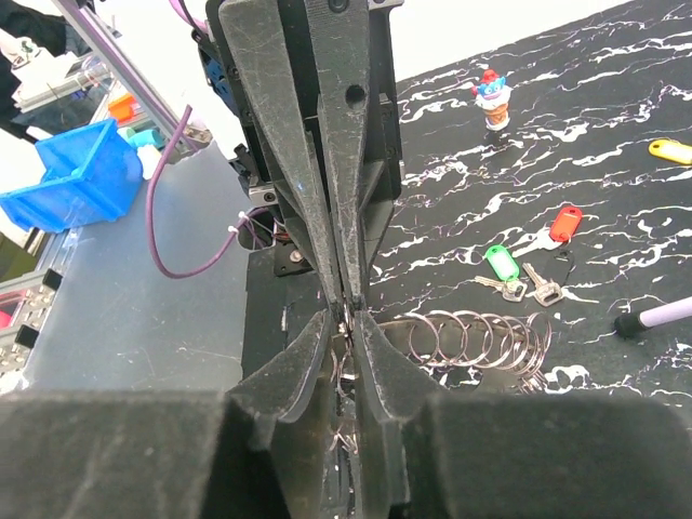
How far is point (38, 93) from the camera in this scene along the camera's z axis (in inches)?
45.90

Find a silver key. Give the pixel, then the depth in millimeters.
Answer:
(541, 287), 424 millimeters

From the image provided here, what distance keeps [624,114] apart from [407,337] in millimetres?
386

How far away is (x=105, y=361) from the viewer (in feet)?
1.913

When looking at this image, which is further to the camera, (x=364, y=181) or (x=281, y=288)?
(x=281, y=288)

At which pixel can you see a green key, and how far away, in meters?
(497,262), 0.456 meters

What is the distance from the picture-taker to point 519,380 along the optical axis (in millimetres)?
385

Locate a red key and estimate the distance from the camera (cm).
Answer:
[564, 224], 45.2 cm

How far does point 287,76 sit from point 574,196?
16.64 inches

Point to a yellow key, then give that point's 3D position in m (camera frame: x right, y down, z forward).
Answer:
(670,151), at (0.354, -0.122, 0.458)

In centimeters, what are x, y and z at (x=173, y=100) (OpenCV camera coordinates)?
(-32.3, -30.6, 78.5)

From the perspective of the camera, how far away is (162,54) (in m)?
0.424

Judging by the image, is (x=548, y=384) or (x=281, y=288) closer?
(x=548, y=384)

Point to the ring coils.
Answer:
(476,341)

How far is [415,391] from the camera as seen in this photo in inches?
3.09

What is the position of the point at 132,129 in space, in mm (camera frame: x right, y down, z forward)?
(-465, -292, 914)

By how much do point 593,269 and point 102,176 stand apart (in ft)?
2.473

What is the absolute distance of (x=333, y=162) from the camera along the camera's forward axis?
6.03 inches

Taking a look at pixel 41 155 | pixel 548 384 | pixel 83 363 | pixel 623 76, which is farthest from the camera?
pixel 41 155

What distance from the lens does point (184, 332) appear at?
1.843 ft

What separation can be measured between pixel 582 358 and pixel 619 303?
0.067 metres

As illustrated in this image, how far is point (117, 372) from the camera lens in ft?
1.847
